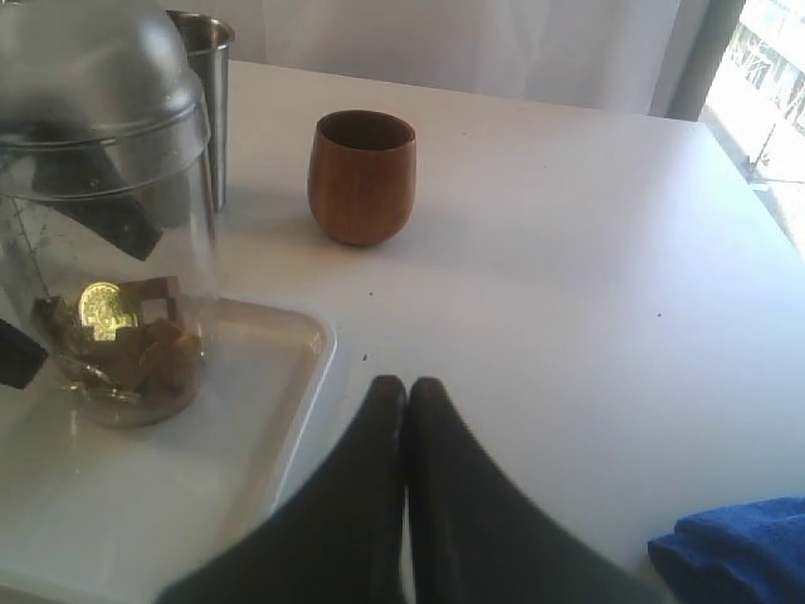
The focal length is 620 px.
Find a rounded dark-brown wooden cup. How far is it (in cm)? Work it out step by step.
Position in the image: (362, 176)
Edges: (361, 110), (361, 246)
Span in the image = 246 - 110 = 136 px
Physical span ≈ 9.5 cm
Distance from the camera = focal length · physical span / span in the image = 620 · 9.5 / 136 = 43.3 cm
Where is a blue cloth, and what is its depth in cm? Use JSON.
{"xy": [736, 554], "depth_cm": 24.0}
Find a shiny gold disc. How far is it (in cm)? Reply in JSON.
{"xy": [105, 308], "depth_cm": 26.3}
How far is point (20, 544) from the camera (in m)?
0.248
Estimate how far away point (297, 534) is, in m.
0.068
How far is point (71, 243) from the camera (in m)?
0.242
